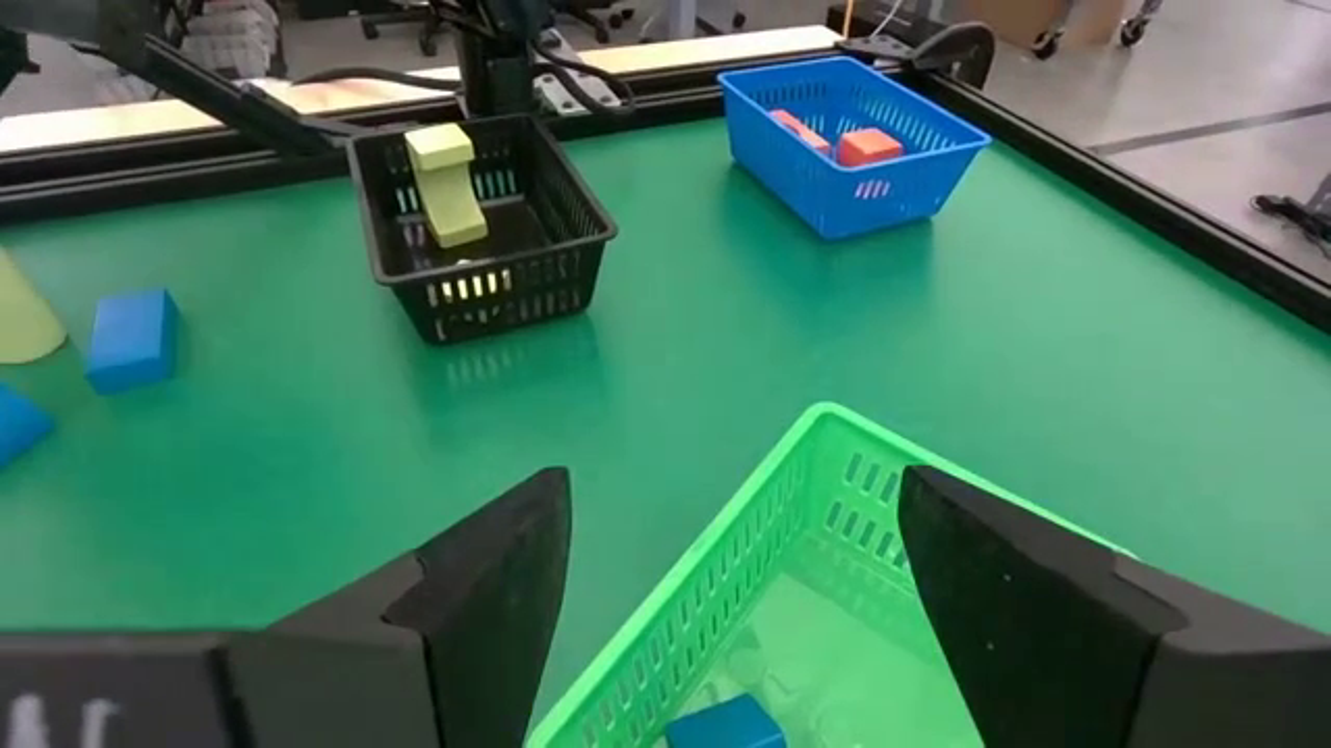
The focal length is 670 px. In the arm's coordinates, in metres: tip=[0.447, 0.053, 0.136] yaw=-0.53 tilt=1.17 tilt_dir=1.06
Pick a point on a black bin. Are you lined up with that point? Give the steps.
Black bin: at (496, 283)
Spot straight below the gripper: below the image
Offset right in the image ≈ -0.093 m
Offset up in the image ≈ 0.184 m
Image right, in the arm's axes = (cos(yaw), sin(yaw)) = (cos(-0.53), sin(-0.53)) = (0.863, -0.506)
Image up, in the arm's axes = (-sin(yaw), cos(yaw)) = (0.506, 0.863)
Move = offset right · image right + offset up · image up = -0.093 · (0.863, -0.506) + 0.184 · (0.506, 0.863) = (0.013, 0.206) m
Target = tip + move = (0.447, 0.053) + (0.013, 0.206) = (0.460, 0.259) m
Distance to move = √(0.013² + 0.206²) = 0.206 m
Lined up (within 0.02 m)? 0.206 ≥ 0.02, so no
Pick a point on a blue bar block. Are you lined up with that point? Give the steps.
Blue bar block: at (25, 422)
Spot straight below the gripper: below the image
Offset right in the image ≈ -0.282 m
Offset up in the image ≈ 0.119 m
Image right, in the arm's axes = (cos(yaw), sin(yaw)) = (cos(-0.53), sin(-0.53)) = (0.863, -0.506)
Image up, in the arm's axes = (-sin(yaw), cos(yaw)) = (0.506, 0.863)
Move = offset right · image right + offset up · image up = -0.282 · (0.863, -0.506) + 0.119 · (0.506, 0.863) = (-0.183, 0.245) m
Target = tip + move = (0.447, 0.053) + (-0.183, 0.245) = (0.264, 0.298) m
Distance to move = √((-0.183)² + 0.245²) = 0.306 m
Lined up (within 0.02 m)? 0.306 ≥ 0.02, so no
